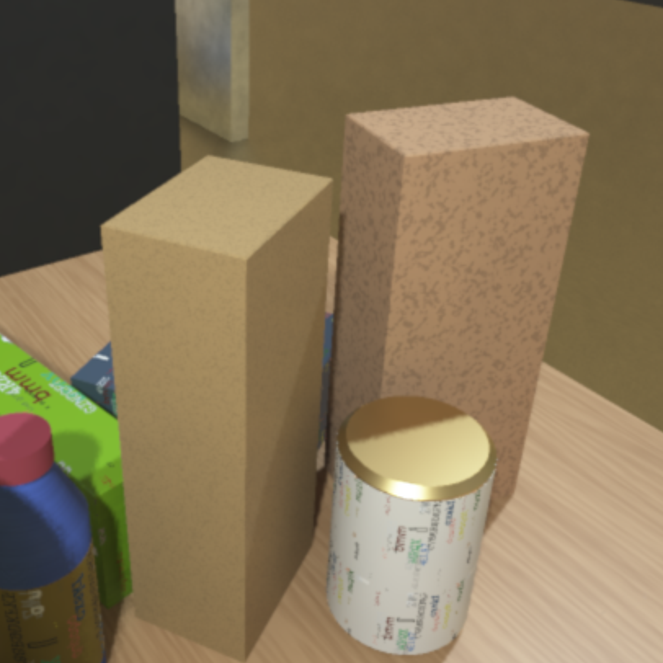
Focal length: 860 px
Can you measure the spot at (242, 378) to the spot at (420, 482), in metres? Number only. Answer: 0.098
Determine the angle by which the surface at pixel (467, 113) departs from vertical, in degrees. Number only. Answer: 90
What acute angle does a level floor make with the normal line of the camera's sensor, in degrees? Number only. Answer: 32
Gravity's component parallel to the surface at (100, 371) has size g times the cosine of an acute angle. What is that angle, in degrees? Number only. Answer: 90
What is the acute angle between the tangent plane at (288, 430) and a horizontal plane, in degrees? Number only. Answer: 90
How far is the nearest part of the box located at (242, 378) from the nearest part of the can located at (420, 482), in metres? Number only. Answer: 0.018
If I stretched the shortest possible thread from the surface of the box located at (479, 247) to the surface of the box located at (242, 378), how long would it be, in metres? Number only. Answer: 0.034
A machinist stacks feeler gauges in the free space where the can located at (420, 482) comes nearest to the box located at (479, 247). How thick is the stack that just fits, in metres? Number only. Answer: 0.012
